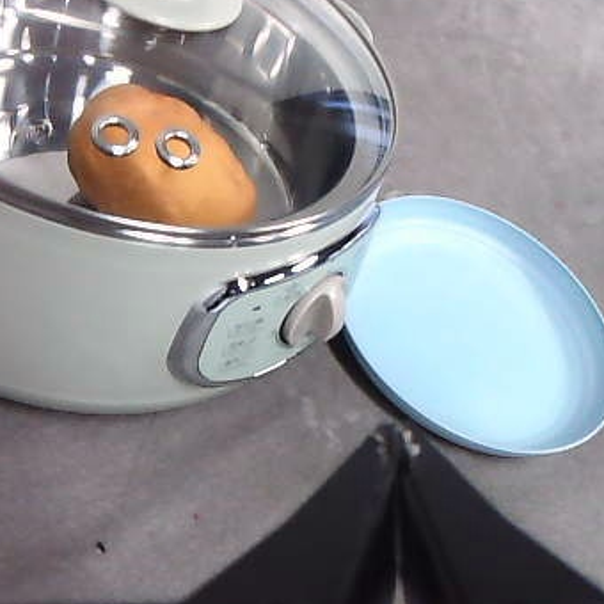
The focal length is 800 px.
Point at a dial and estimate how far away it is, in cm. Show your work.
Location: (315, 315)
Edges: (289, 345), (343, 291)
Size in the image = √((343 - 289)² + (345 - 291)²) = 76 px
Physical size ≈ 3.4 cm
Distance = focal length × physical size / size in the image = 800 × 3.4 / 76 = 35.8 cm
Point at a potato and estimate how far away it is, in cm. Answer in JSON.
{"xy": [157, 158], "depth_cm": 35.5}
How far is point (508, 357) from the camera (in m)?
0.51
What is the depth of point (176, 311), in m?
0.31
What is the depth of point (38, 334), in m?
0.31
